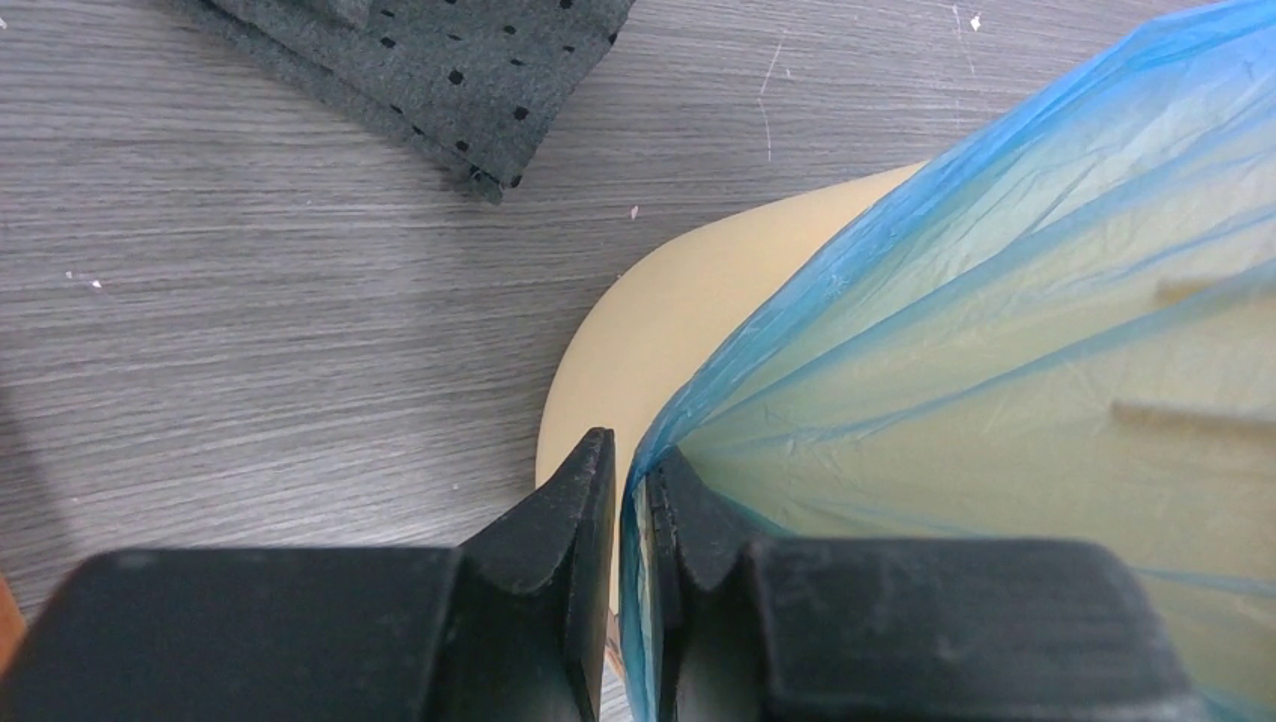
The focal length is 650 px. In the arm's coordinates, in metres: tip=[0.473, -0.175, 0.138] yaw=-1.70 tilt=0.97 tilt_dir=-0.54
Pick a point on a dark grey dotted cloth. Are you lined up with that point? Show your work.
Dark grey dotted cloth: at (453, 74)
Spot straight below the gripper: (479, 408)
Offset right in the image ≈ -0.023 m
Offset up in the image ≈ 0.104 m
Image right, in the arm's axes = (cos(yaw), sin(yaw)) = (cos(-1.70), sin(-1.70)) = (-0.129, -0.992)
Image up, in the arm's axes = (-sin(yaw), cos(yaw)) = (0.992, -0.129)
Move = offset right · image right + offset up · image up = -0.023 · (-0.129, -0.992) + 0.104 · (0.992, -0.129) = (0.106, 0.009) m
Goal = tip + move = (0.473, -0.175) + (0.106, 0.009) = (0.579, -0.166) m
Length of the move = √(0.106² + 0.009²) = 0.106 m
Lined up (within 0.02 m)? 0.106 ≥ 0.02, so no
